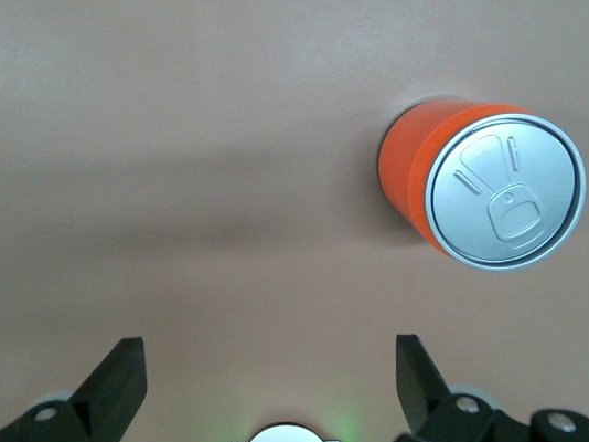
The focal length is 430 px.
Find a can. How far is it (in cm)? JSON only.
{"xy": [486, 178], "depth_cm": 42.4}
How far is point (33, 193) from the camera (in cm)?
63.7
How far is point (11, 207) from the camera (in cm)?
64.1
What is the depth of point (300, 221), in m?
0.648
